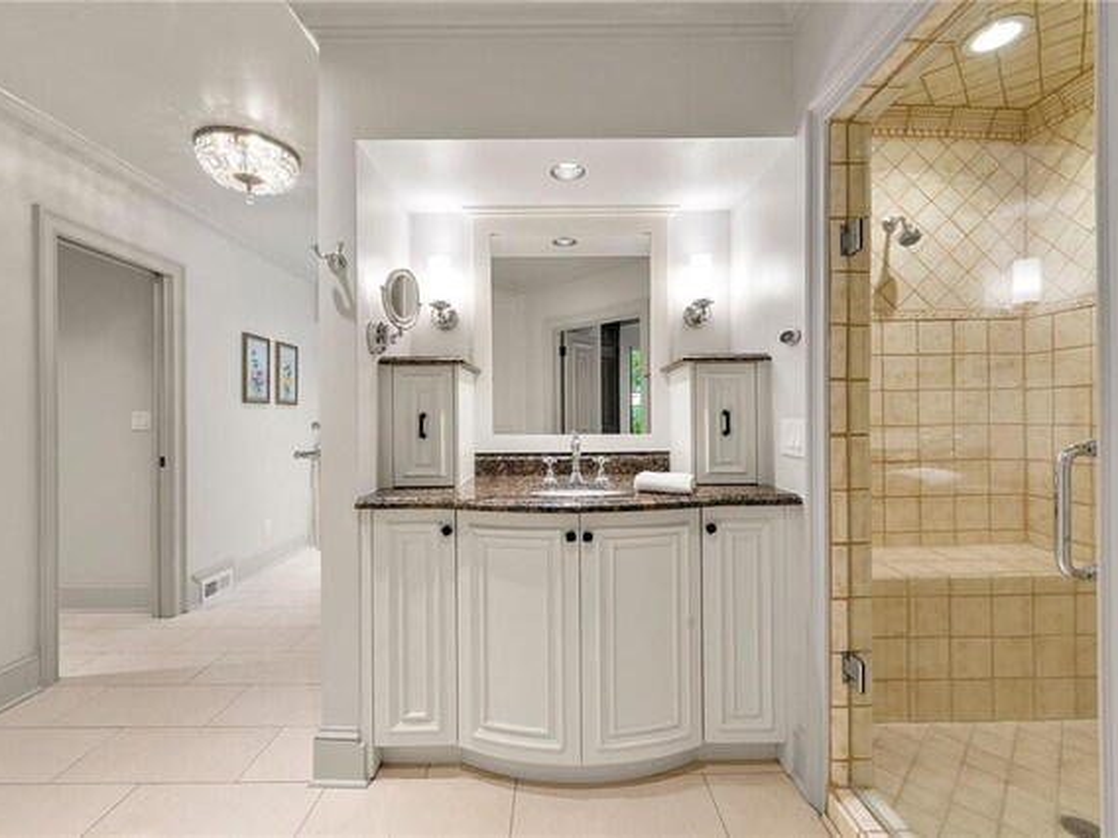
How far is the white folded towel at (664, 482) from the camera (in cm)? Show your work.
Endpoints: (633, 481), (695, 484)
True size: about 21.6 cm
Size in pixels = sqrt((695 - 633)^2 + (484 - 481)^2) = 62 px
Focal length: about 570 px
Distance = focal length * true size / size in pixels = 570 * 21.6 / 62 = 198.6 cm
